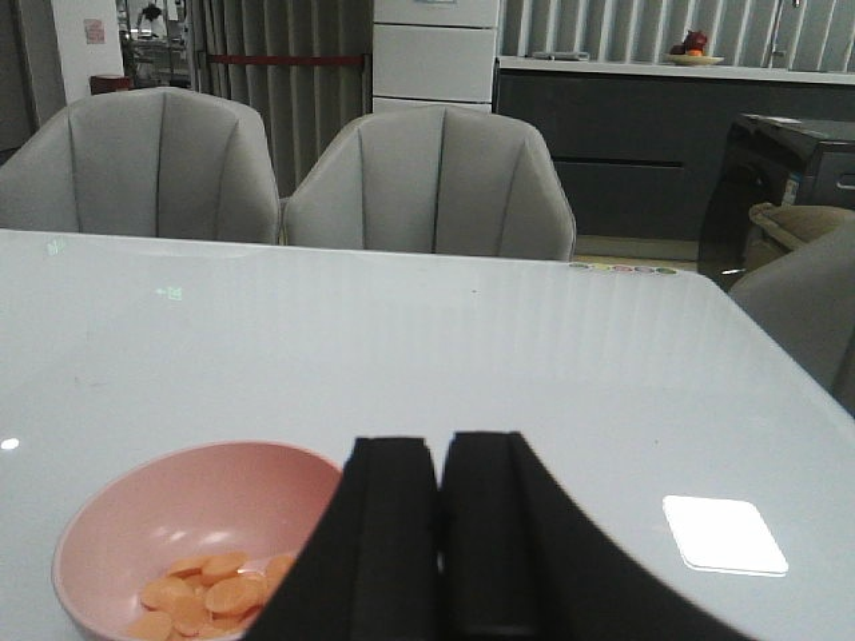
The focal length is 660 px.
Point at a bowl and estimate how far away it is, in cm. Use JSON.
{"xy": [254, 497], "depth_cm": 36.4}
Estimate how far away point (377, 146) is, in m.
1.174
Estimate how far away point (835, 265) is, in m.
0.785
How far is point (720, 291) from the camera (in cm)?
81.2
